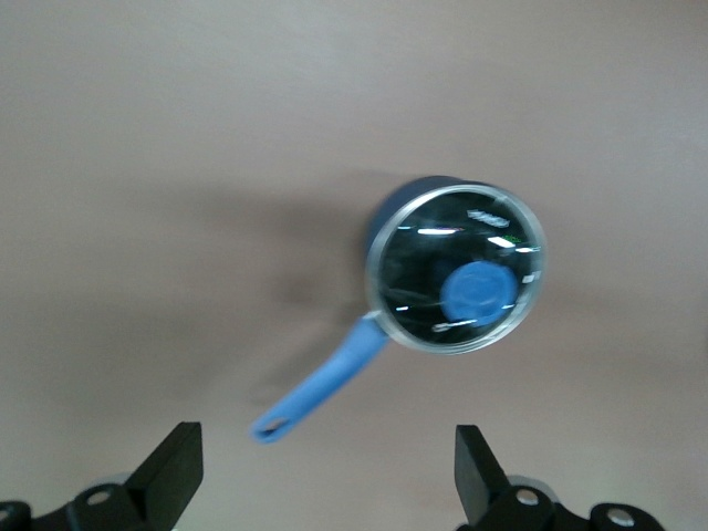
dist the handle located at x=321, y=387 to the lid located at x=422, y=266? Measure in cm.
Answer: about 16 cm
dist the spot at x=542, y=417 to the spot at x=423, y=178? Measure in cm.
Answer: about 39 cm
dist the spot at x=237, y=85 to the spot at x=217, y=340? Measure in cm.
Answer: about 27 cm
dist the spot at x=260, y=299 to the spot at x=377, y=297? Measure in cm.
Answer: about 15 cm
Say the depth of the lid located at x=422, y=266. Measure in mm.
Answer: about 410 mm
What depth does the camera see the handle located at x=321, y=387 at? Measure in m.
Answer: about 0.42 m
